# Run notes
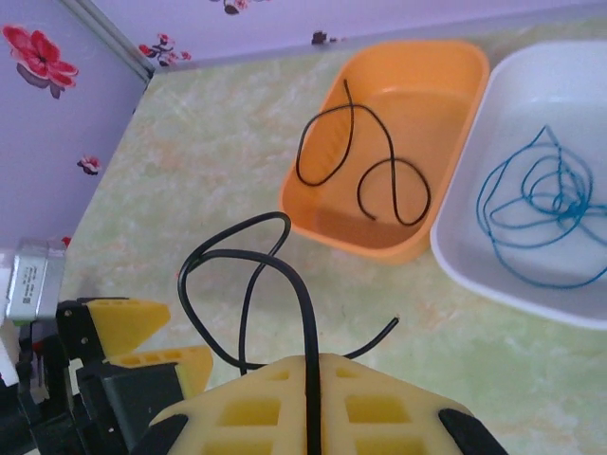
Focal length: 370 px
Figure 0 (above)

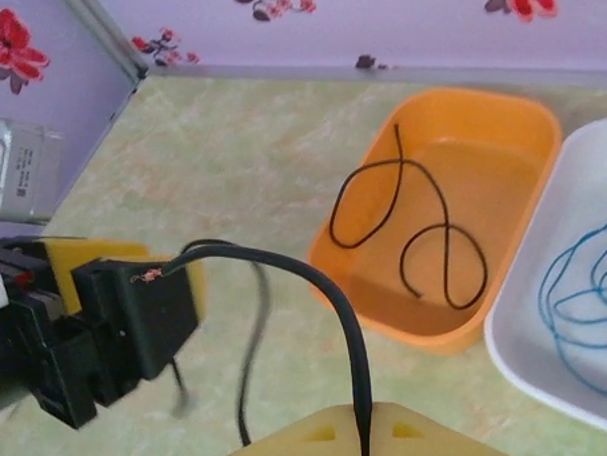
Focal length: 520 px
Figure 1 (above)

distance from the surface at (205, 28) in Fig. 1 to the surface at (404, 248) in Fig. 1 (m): 0.452
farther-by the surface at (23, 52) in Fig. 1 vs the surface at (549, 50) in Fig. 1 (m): 0.190
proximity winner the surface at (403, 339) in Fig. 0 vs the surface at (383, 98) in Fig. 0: surface at (403, 339) in Fig. 0
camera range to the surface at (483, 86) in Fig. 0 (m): 0.339
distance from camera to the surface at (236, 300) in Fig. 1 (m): 0.534
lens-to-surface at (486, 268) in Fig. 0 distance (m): 0.335
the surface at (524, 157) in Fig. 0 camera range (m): 0.364
